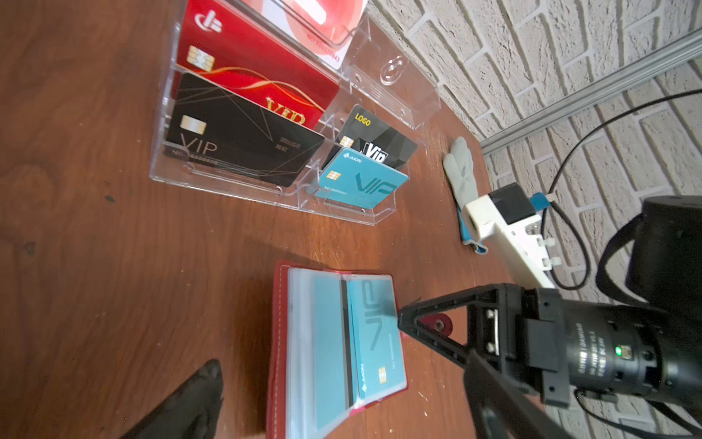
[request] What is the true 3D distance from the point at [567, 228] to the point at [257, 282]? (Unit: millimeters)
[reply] ~718 mm
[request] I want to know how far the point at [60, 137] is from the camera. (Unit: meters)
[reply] ~0.121 m
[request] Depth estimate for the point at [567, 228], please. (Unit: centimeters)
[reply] ~57.8 cm
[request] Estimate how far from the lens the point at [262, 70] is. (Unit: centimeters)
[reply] ~13.9 cm
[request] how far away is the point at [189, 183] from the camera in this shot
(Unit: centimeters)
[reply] ~15.3 cm
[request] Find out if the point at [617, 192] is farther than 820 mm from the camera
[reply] no
